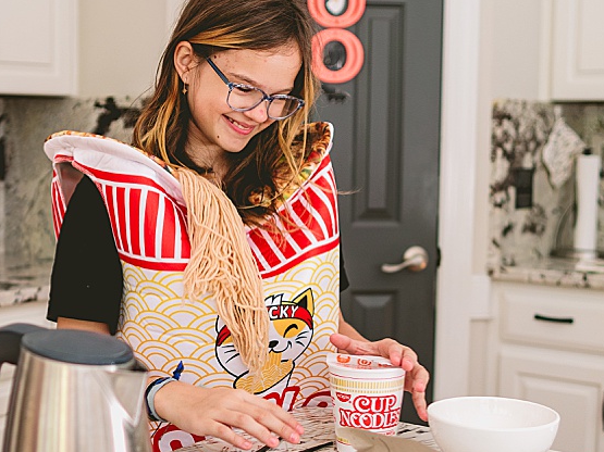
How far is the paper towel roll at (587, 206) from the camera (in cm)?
345.3
